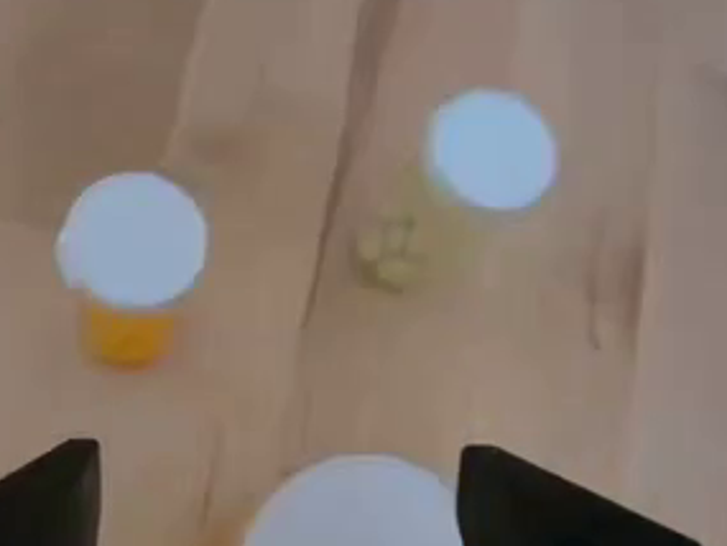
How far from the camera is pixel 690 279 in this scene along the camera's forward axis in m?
0.26

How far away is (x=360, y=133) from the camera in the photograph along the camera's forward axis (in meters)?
0.25

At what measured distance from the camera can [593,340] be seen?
247 mm

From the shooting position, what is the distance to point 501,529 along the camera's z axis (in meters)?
0.10

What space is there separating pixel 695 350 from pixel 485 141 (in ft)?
0.38

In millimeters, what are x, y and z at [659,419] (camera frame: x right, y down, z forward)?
(81, 42, 245)

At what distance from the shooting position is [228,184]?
229mm

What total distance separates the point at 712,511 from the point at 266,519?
6.06 inches

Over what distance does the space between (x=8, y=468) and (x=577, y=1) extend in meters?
0.23

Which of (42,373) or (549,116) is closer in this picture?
(42,373)

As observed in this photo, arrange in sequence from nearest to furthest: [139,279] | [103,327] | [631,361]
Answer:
[139,279] < [103,327] < [631,361]

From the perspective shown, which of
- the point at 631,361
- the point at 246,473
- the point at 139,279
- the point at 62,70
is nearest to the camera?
the point at 139,279

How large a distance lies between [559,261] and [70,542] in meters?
0.19

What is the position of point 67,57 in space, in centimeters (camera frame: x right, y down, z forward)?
(-8.4, -6.1, 22.8)

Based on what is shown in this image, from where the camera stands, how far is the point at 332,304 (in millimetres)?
227

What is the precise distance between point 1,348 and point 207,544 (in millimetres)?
72

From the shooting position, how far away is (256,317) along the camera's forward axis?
21.9 centimetres

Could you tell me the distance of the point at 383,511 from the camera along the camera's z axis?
0.14 m

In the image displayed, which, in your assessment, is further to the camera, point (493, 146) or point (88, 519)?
point (493, 146)

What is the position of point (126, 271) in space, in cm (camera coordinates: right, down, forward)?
(-4.6, 0.0, 15.6)

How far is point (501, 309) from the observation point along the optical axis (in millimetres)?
241

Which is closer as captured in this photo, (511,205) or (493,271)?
(511,205)
